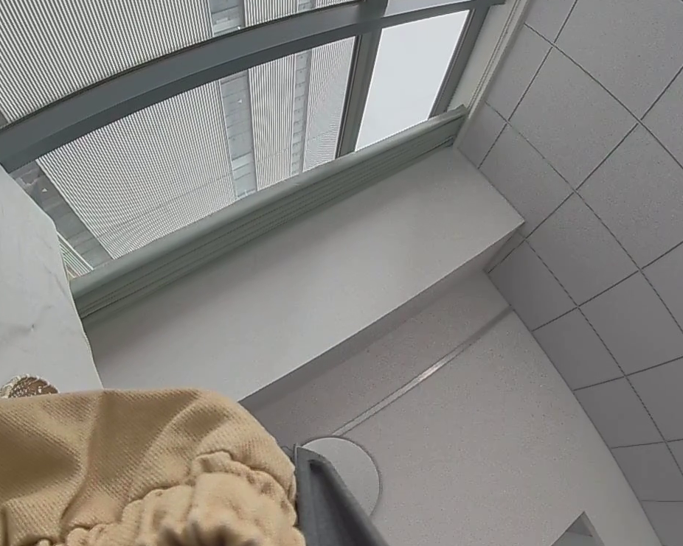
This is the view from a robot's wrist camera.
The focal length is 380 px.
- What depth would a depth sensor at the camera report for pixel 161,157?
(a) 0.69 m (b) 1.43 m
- (b)
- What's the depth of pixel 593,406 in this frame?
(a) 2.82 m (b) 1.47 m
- (a)
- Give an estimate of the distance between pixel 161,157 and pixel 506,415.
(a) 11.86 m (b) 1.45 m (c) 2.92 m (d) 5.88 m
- (c)
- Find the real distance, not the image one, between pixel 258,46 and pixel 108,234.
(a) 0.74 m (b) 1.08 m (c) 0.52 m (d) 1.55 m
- (b)
